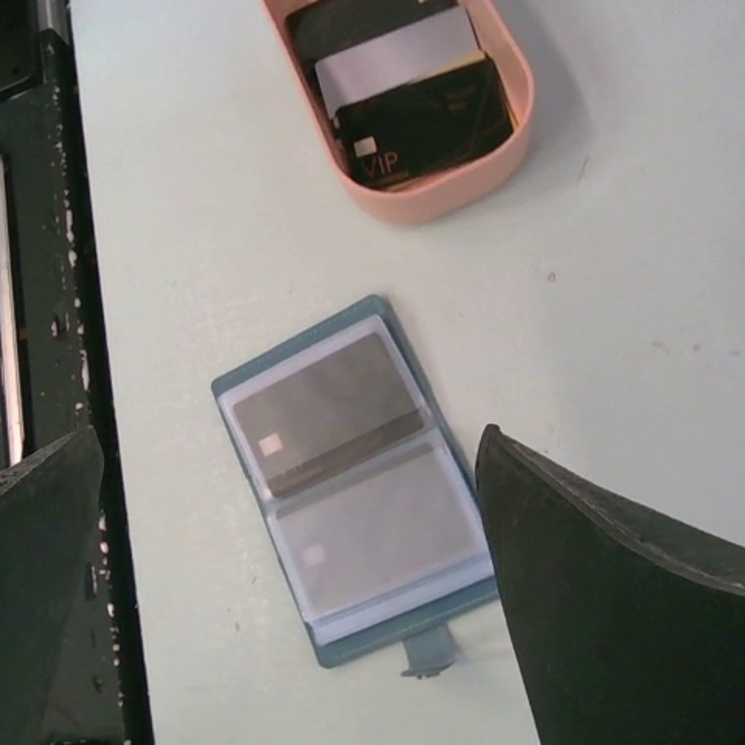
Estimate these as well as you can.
1. How should the gripper move laterally to line up with the pink tray at pixel (x=408, y=205): to the right or to the left?
right
2. State whether the gripper appears to the left or right of the card holder at pixel (x=353, y=464) in the photo.
left
3. Quick check: is the black card at pixel (x=430, y=124) left or right of the hand in the frame?
right
4. Take the card holder at pixel (x=353, y=464) as the reference point: in the frame, is the black card at pixel (x=430, y=124) up or down from it?
up
5. Would the gripper's fingertips be short of the black card at pixel (x=430, y=124) after a 11 cm push forward?
Yes
6. In screen terms, is the pink tray at pixel (x=408, y=205) up or down from the card holder at pixel (x=353, y=464)?
up
